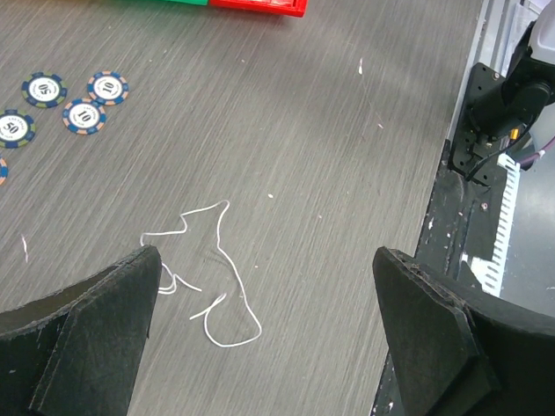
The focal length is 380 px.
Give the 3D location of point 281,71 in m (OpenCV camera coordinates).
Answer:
(0.006, -0.171, 0.477)

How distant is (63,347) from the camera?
78 mm

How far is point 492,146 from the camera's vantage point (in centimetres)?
53.3

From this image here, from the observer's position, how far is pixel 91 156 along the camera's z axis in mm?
380

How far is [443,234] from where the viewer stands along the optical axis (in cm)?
48.1

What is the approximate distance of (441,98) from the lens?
0.548 metres

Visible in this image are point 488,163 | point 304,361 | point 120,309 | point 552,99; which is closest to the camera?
point 120,309

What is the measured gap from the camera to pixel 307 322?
399 mm

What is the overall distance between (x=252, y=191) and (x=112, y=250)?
15.5 centimetres

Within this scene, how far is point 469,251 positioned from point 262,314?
282 mm

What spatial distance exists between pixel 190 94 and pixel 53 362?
394 mm

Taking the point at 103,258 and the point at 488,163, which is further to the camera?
the point at 488,163

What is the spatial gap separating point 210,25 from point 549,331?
0.486 m

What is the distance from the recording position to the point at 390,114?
0.511m

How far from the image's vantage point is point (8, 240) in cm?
33.9

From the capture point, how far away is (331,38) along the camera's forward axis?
0.517 meters

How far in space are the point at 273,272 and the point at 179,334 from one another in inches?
4.39

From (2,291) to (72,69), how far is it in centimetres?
23.1

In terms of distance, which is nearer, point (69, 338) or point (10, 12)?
point (69, 338)

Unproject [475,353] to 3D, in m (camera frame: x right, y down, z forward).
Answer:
(0.040, 0.029, 0.076)

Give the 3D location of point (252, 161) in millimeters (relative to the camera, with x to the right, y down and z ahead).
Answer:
(-28, -53, 431)

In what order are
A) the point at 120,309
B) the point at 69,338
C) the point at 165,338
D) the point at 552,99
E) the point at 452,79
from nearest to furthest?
the point at 69,338, the point at 120,309, the point at 165,338, the point at 552,99, the point at 452,79

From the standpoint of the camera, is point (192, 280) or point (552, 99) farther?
point (552, 99)
